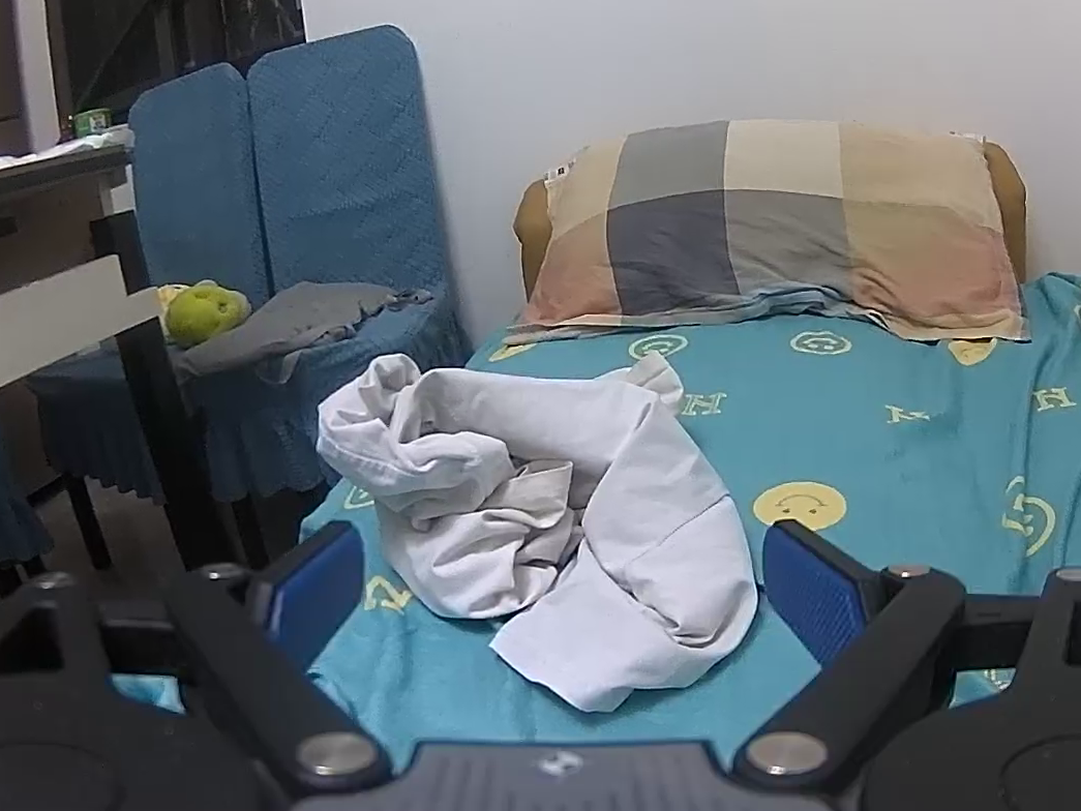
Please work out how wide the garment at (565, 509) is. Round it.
0.21 m
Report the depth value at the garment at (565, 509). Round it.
0.52 m
